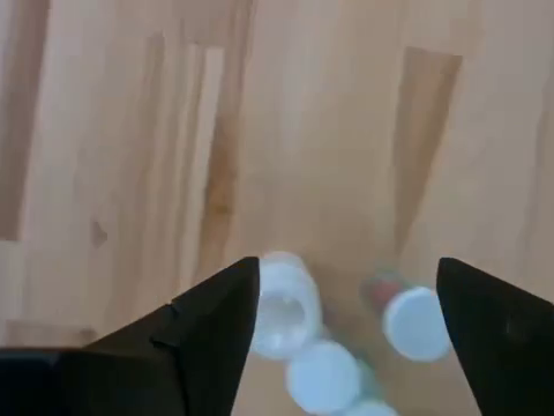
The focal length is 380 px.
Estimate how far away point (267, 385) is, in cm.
21.3
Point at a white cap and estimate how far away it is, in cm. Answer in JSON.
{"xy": [416, 331], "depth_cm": 16.5}
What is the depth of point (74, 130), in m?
0.198
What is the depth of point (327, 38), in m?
0.211
